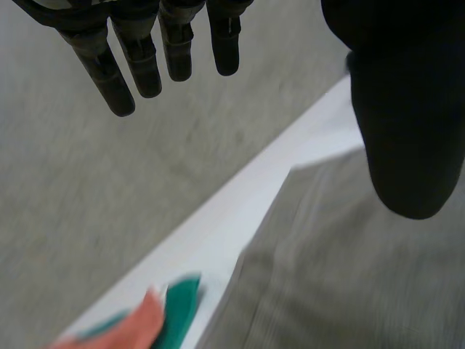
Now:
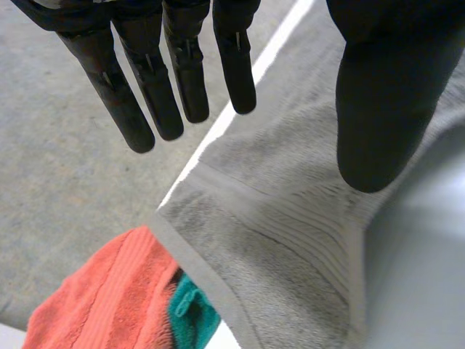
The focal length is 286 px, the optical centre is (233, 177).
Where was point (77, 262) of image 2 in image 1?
[14, 326]
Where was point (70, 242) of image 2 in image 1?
[14, 303]
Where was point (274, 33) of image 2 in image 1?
[267, 144]
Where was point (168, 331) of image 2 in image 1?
out of view
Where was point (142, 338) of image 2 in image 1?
out of view
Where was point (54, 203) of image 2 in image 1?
[14, 261]
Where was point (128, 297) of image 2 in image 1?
out of view
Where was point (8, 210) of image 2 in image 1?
out of view
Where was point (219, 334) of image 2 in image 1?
out of view
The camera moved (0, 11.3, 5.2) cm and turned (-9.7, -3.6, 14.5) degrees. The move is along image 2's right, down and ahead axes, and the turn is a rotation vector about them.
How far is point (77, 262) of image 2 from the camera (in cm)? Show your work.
Match in image 1: (14, 326)
Lens distortion: small
Without the rotation = (14, 326) rotated by (9.7, 3.6, -14.5) degrees = (90, 306)
Disparity in y = 306 - 262 = 44 px
Pixels from centre = 306 - 177 = 129 px
Depth = (focal length × move down - pixels from centre × move ahead) / disparity = (286 × 11.3 - 129 × 5.2) / 44 = (3231.8 - 670.8) / 44 = 2561 / 44 = 58.2 cm
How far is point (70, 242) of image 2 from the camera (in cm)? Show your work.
Match in image 1: (14, 303)
Lens distortion: small
Without the rotation = (14, 303) rotated by (9.7, 3.6, -14.5) degrees = (83, 288)
Disparity in y = 288 - 242 = 46 px
Pixels from centre = 288 - 177 = 111 px
Depth = (focal length × move down - pixels from centre × move ahead) / disparity = (286 × 11.3 - 111 × 5.2) / 46 = (3231.8 - 577.2) / 46 = 2654.6 / 46 = 57.7 cm
